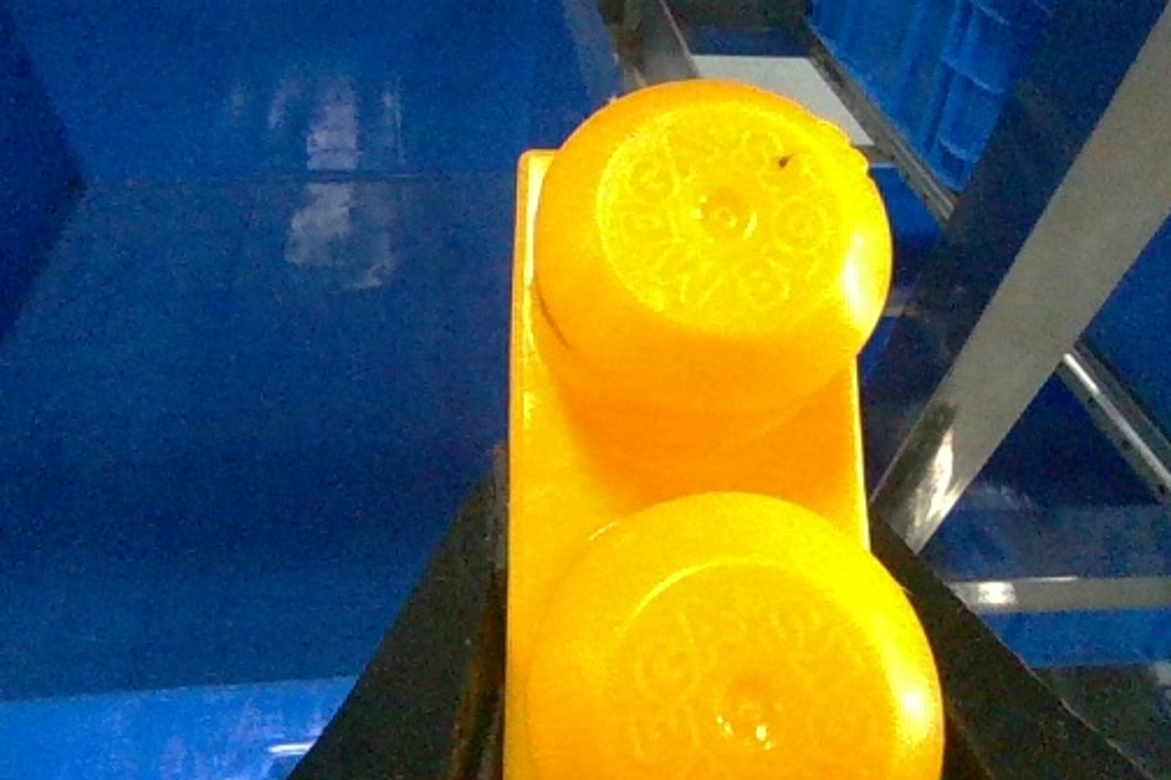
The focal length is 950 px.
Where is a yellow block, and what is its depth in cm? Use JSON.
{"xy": [720, 669], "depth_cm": 6.1}
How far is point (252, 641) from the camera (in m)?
0.40
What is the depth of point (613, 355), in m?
0.07
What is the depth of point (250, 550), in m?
0.43
